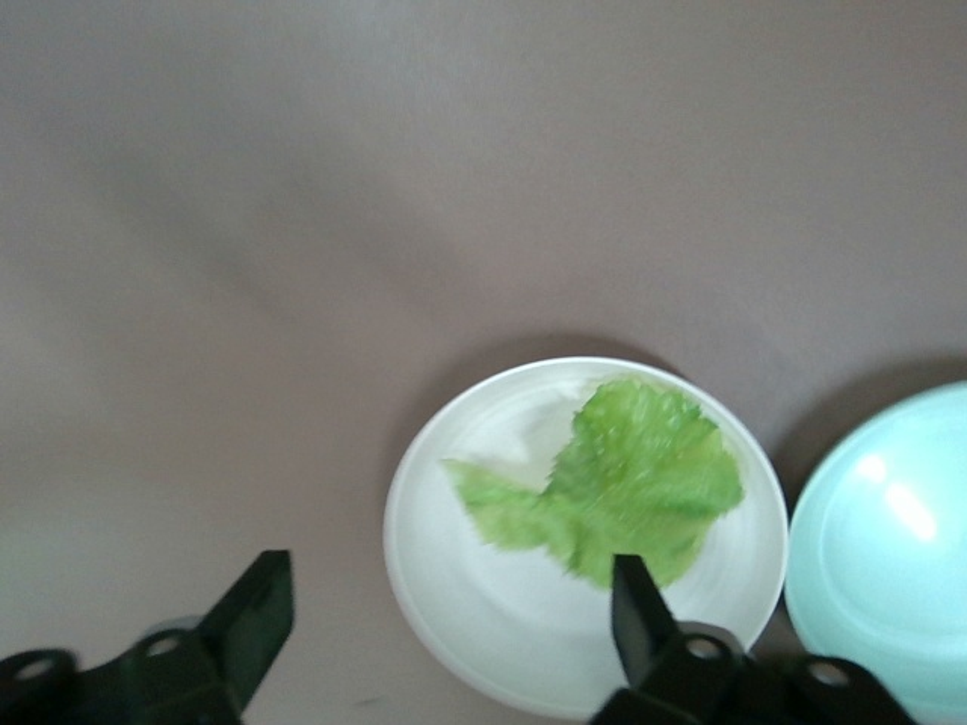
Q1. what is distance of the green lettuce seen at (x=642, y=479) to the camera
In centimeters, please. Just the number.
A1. 32

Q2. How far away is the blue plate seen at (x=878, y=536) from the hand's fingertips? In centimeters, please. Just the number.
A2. 27

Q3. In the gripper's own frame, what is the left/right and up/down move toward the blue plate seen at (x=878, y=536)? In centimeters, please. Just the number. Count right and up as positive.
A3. (22, -4)

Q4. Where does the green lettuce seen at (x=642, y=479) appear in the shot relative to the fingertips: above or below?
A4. above

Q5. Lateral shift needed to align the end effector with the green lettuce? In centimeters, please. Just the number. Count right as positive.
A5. 10

